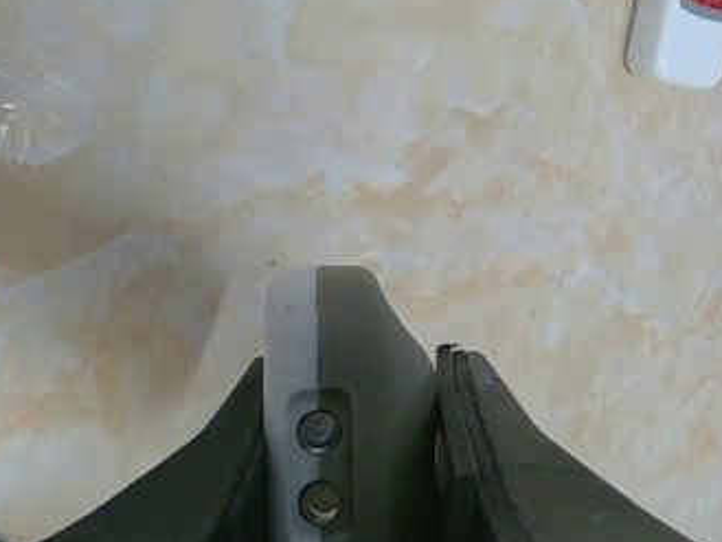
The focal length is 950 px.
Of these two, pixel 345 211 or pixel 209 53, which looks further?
pixel 345 211

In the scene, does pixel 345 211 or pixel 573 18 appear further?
pixel 573 18

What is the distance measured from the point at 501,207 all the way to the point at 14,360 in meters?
0.172

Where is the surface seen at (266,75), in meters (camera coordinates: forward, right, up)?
(0.243, -0.024, 0.050)

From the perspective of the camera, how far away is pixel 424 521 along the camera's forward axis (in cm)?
11.8

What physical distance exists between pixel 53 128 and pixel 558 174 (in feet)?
0.635

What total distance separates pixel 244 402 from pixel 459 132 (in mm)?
191

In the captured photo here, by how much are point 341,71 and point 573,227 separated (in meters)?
0.136

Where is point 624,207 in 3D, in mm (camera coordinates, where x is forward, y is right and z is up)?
(379, 106, 26)

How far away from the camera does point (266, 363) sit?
11.3 cm

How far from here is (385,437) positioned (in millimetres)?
111

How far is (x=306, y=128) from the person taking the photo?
0.841 feet

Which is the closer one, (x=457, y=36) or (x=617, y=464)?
(x=457, y=36)

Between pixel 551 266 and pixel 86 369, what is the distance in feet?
0.616

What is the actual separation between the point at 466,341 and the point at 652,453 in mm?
176

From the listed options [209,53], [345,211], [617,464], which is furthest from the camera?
[617,464]

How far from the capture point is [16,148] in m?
0.203

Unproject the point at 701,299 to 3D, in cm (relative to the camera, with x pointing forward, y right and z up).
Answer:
(44.9, 16.2, -1.3)

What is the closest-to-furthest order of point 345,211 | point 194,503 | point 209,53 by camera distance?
point 194,503, point 209,53, point 345,211

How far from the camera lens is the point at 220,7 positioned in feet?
0.749

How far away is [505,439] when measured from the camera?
0.372ft

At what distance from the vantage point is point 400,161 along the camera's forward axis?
285mm

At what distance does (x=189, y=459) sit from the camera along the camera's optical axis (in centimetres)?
10.3
